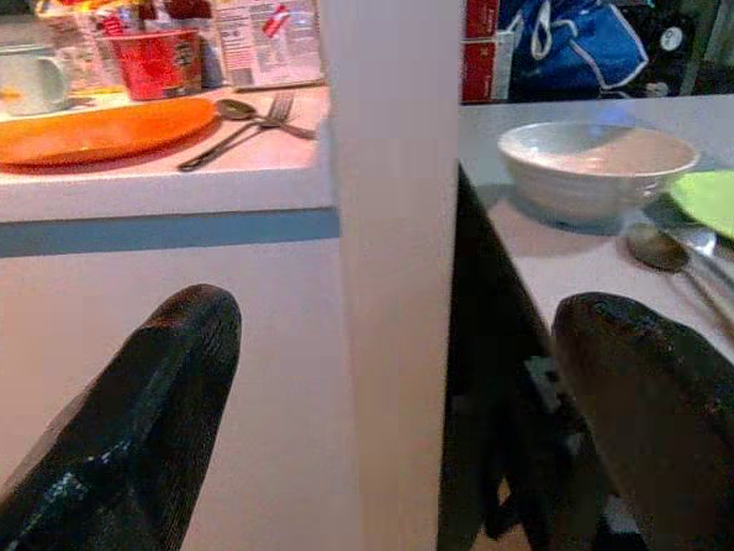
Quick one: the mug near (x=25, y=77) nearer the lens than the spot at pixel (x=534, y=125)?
No.
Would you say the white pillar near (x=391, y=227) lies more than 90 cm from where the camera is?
No.
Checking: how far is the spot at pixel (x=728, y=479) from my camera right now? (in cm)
Approx. 6.1 cm.
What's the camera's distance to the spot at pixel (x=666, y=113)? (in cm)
Approx. 79.6 cm.
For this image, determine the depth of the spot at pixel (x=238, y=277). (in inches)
Approx. 18.1 in.
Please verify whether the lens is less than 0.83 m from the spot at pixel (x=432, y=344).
Yes.
